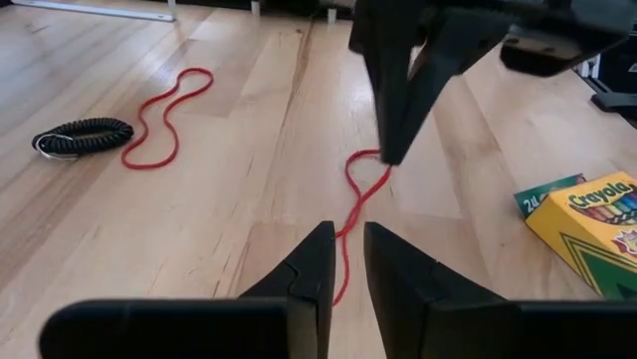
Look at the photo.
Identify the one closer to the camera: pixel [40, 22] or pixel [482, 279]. Depth-wise, of pixel [40, 22] and pixel [482, 279], the nearer is pixel [482, 279].
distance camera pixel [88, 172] The camera is separated from pixel [88, 172] by 21.8 centimeters.
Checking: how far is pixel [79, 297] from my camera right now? Seen from the camera, pixel [79, 297] lies at a depth of 15.8 centimeters.
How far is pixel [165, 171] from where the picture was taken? Pixel [165, 171] appears at a camera distance of 22.3 centimeters.
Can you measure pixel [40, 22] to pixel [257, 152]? The estimated distance from pixel [257, 152] to pixel [40, 22] is 36.3 centimeters.
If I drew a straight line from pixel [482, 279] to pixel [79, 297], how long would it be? Measured in 3D, the distance from pixel [482, 279] to pixel [79, 297] is 21.1 centimeters.
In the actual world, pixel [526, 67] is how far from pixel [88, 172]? The vector from pixel [526, 67] to pixel [88, 172] has a length of 29.3 centimeters.
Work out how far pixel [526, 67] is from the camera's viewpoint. Looking through the camera, pixel [526, 67] is about 19.7 centimeters away.
